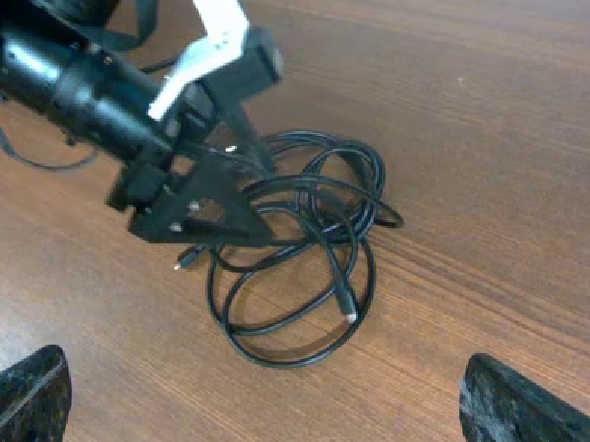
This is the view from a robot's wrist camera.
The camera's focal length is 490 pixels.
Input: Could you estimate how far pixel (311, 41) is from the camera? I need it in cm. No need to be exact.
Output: 57 cm
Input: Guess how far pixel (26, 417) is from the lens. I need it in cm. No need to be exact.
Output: 8 cm
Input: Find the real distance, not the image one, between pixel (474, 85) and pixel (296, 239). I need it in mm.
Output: 245 mm
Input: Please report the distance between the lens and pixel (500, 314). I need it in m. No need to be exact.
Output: 0.39 m
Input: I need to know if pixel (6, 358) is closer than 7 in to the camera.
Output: No
